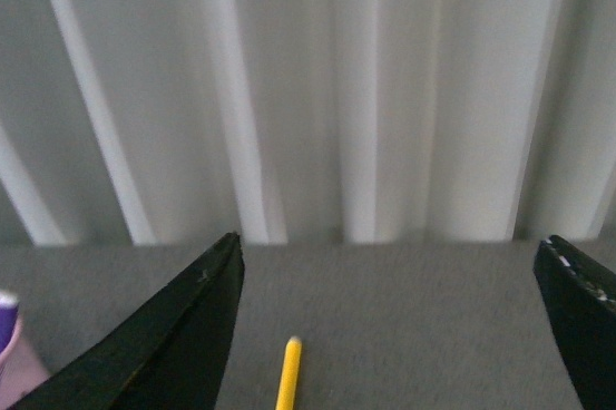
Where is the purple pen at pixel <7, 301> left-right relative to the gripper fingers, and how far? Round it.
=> 30 cm left or so.
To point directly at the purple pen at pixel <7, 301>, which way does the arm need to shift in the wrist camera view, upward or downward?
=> Move the hand down.
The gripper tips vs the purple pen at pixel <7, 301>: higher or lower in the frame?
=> In the frame, the gripper tips appear higher than the purple pen at pixel <7, 301>.
